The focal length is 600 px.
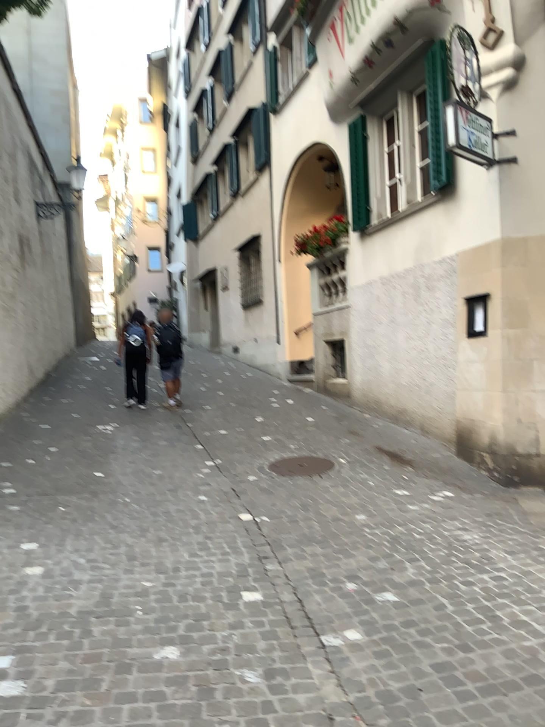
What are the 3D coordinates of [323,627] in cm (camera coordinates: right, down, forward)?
(25, 132, 292)

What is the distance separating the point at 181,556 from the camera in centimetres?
381

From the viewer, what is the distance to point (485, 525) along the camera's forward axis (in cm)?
430

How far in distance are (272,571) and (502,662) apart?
146cm

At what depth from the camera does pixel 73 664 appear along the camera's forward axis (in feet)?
8.34

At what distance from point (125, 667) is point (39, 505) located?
2.63 meters

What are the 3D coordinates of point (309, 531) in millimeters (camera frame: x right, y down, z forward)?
(273, 1259, 4324)

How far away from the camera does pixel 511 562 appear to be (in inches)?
142

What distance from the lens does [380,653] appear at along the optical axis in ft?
8.73

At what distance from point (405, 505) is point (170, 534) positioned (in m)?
1.88

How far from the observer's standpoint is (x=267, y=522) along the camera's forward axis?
4516 millimetres

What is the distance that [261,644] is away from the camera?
9.06ft

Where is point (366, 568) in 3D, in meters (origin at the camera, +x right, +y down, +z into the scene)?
(0.57, 1.28, 3.63)

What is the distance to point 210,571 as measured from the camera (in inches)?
142

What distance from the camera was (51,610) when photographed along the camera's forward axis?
9.91ft
